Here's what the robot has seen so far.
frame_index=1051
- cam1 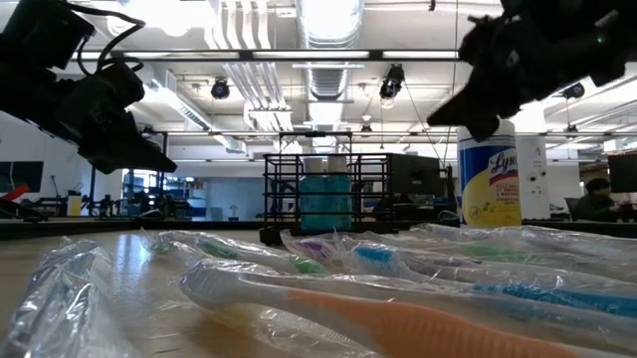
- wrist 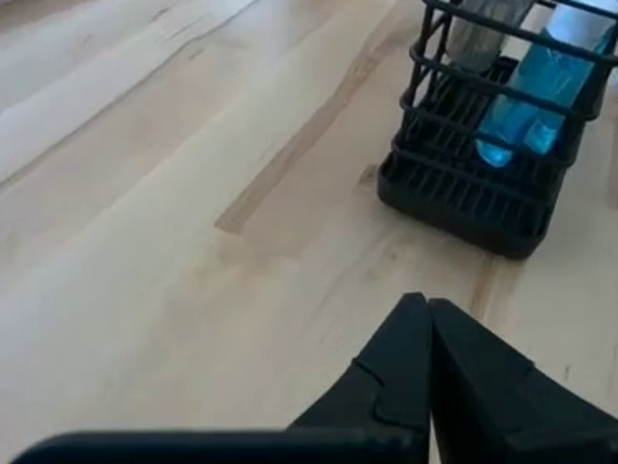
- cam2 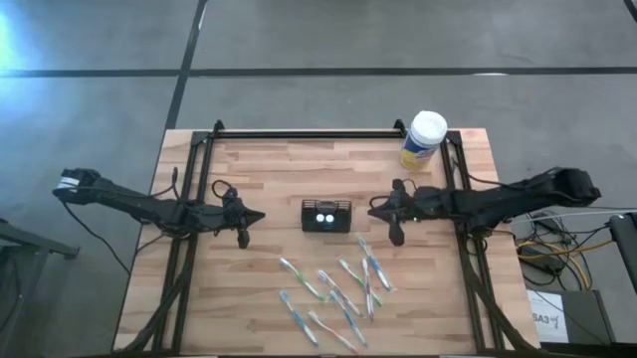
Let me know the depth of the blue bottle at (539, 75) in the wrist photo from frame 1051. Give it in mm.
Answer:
Looks like 221 millimetres.
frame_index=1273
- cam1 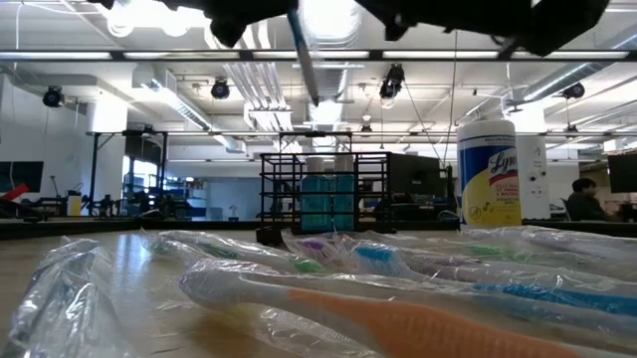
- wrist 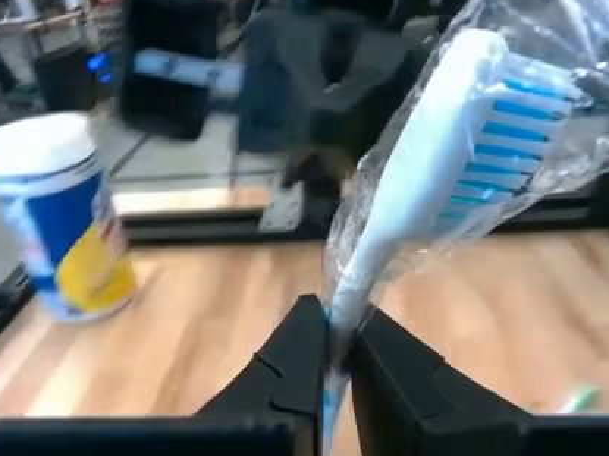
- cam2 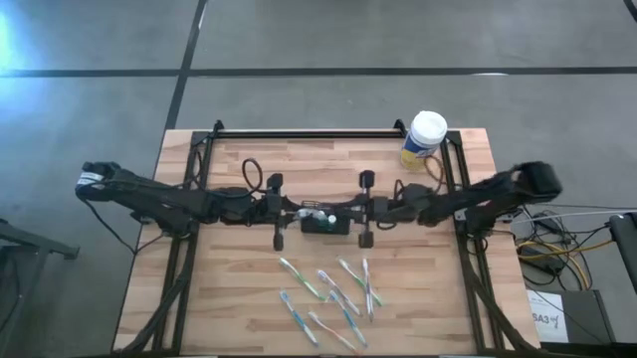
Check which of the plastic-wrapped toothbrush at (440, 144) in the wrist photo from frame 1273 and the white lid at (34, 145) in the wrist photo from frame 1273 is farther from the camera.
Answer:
Looks like the white lid.
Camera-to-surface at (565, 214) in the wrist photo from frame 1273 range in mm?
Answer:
That's 610 millimetres.
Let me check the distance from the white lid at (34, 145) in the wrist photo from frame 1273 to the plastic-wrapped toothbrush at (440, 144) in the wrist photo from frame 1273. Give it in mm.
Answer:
Around 446 millimetres, point to point.
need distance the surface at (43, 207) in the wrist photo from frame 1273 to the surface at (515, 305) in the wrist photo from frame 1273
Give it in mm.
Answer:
About 483 millimetres apart.
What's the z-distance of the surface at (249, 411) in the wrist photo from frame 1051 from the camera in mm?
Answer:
Close to 175 millimetres.
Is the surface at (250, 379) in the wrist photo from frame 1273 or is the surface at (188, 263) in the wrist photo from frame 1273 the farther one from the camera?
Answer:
The surface at (188, 263) in the wrist photo from frame 1273 is the more distant one.
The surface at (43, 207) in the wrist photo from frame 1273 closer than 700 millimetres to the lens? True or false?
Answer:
True
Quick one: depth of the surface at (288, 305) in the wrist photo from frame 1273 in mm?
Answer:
Close to 532 millimetres.
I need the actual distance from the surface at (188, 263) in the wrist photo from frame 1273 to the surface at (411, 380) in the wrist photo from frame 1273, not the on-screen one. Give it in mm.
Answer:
Roughly 589 millimetres in a straight line.
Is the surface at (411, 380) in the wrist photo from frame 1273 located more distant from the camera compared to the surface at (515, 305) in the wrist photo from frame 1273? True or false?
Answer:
False
